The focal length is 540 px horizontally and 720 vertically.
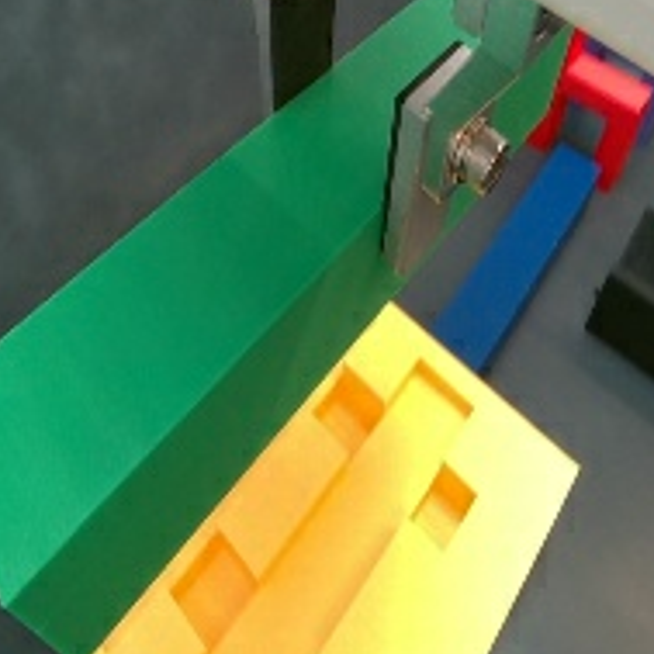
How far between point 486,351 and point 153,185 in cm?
26.9

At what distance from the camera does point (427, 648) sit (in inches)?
10.24

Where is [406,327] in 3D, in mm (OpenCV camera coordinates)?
(50, 0, 343)

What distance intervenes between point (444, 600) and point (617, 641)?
118 mm

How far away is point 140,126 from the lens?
417 mm

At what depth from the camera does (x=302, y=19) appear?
0.435 feet

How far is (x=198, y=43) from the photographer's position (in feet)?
1.45

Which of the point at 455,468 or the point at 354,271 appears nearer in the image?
the point at 354,271

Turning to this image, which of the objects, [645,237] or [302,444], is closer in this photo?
[302,444]

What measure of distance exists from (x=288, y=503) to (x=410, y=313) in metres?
0.17

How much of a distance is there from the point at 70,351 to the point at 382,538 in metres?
0.22

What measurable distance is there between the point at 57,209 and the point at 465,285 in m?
0.30

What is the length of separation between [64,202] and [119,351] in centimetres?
32.8

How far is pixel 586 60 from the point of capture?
1.498 feet

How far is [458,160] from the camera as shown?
10.7cm

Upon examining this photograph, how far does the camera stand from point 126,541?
10.3 centimetres

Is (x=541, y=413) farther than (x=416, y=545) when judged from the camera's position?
Yes

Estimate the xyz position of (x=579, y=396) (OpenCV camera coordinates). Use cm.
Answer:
(17.6, 3.6, 38.4)

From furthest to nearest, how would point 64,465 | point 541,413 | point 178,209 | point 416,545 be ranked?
1. point 541,413
2. point 416,545
3. point 178,209
4. point 64,465

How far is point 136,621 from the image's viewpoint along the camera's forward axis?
263 mm

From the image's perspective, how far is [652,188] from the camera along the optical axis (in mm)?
482

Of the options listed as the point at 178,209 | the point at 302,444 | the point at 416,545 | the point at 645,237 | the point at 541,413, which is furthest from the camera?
the point at 645,237

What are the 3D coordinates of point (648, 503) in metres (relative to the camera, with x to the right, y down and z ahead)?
(0.203, 0.083, 0.348)
